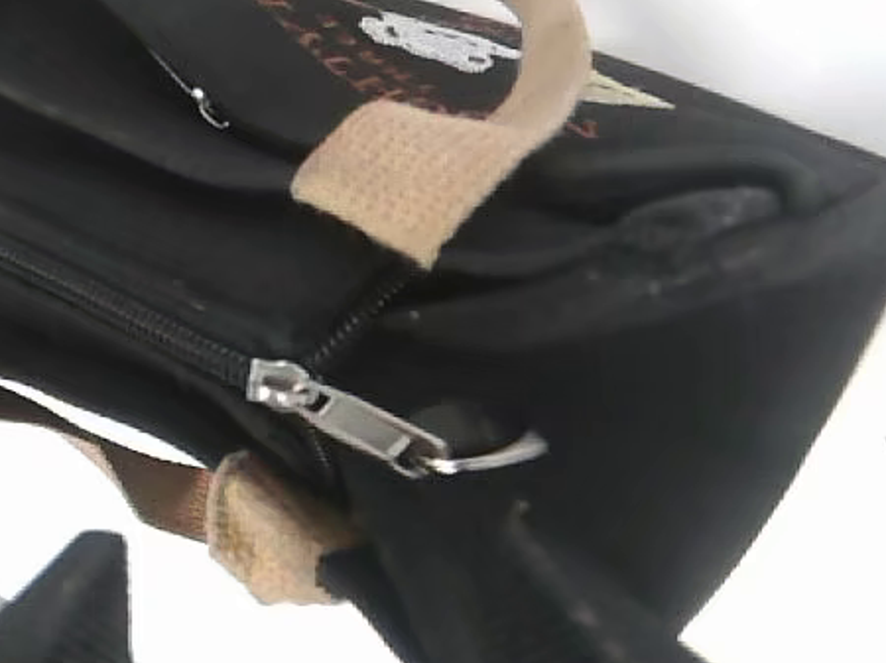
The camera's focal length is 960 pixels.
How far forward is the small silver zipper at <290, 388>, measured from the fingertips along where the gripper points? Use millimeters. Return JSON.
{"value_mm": 41}
